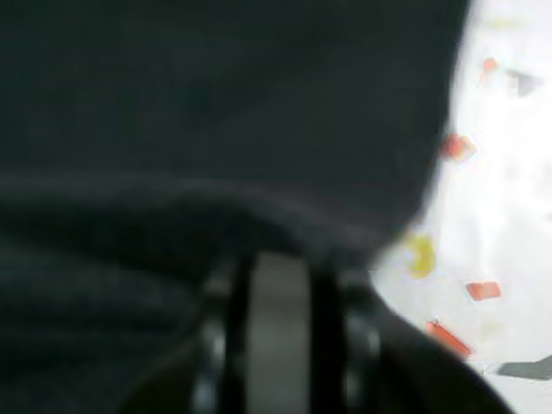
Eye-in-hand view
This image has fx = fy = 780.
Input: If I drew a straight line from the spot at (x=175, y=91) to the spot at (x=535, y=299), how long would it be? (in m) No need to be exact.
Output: roughly 0.11 metres
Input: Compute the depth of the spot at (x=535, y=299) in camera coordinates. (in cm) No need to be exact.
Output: roughly 20 centimetres
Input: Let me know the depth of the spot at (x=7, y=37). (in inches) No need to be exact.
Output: roughly 9 inches
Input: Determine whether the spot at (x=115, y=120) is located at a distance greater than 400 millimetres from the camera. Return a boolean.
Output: false
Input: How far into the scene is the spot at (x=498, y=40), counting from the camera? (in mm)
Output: roughly 229 millimetres
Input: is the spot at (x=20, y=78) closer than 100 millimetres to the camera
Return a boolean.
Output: false
